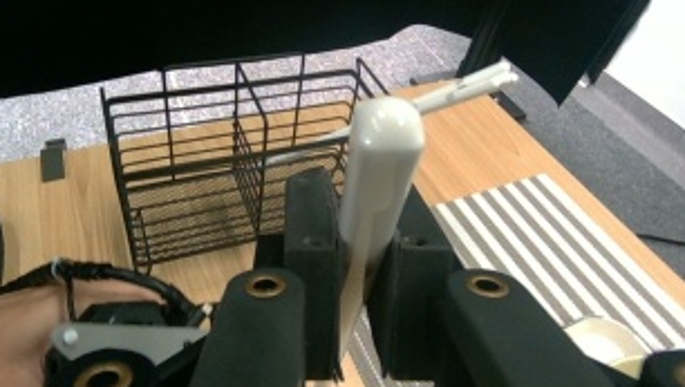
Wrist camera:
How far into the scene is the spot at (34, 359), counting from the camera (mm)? 252 mm
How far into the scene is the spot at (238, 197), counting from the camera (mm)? 461 mm
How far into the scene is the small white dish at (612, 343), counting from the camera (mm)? 420 mm
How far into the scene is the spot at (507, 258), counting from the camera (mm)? 467 mm
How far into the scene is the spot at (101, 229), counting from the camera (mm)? 414 mm
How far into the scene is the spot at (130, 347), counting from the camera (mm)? 213 mm
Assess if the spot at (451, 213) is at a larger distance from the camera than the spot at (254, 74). no
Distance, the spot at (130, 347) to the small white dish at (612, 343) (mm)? 381 mm
